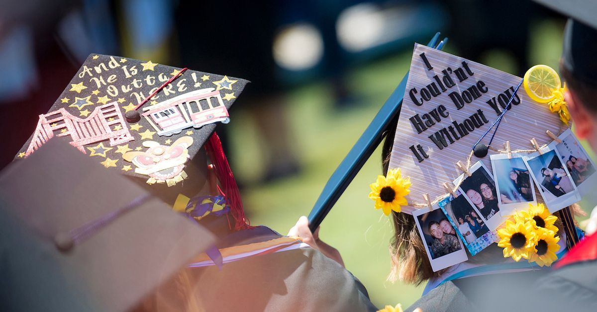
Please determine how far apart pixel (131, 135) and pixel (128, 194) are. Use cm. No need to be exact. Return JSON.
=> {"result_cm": 15}
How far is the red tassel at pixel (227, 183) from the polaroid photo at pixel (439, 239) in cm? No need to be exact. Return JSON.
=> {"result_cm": 35}
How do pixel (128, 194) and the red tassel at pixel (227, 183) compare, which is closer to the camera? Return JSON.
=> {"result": "pixel (128, 194)"}
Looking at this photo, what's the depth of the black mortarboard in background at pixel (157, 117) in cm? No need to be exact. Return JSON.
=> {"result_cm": 117}
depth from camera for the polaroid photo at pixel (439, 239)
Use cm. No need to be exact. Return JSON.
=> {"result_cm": 104}
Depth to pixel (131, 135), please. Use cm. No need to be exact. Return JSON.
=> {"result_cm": 115}
